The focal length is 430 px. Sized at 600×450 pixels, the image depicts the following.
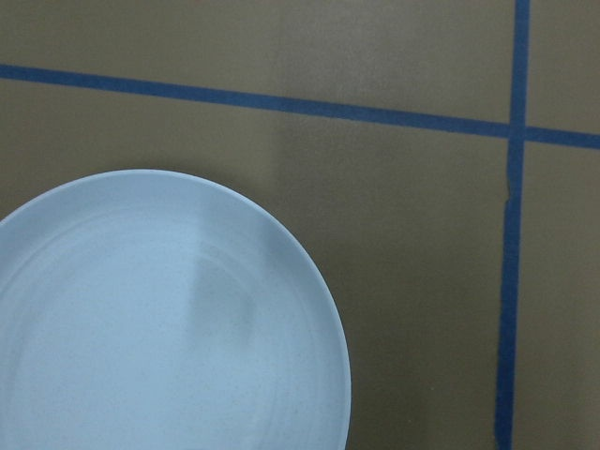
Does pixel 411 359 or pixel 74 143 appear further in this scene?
pixel 74 143

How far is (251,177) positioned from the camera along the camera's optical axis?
0.887ft

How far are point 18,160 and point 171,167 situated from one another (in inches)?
3.88

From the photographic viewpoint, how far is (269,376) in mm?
242

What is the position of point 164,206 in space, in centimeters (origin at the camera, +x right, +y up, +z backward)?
(-7.9, 1.0, -25.2)

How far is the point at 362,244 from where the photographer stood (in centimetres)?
26.1

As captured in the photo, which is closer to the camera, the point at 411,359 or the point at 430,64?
the point at 411,359

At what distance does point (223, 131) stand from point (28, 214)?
0.400 feet

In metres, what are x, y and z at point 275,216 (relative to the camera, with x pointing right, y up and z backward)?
(-0.016, 0.005, -0.266)

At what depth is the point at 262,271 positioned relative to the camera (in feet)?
0.81

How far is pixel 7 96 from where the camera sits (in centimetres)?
28.4

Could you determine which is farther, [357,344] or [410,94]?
[410,94]

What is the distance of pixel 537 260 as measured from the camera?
25.7 centimetres

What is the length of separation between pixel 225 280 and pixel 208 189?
0.175 feet

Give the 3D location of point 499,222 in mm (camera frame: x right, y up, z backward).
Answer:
(120, 1, -262)

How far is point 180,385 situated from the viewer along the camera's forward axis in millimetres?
242

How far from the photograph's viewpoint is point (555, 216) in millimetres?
262

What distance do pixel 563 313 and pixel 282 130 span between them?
0.20 m

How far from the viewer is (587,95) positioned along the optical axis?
27.7 cm

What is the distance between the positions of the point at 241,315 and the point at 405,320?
0.312 feet

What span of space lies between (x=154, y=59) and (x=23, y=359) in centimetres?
20.0
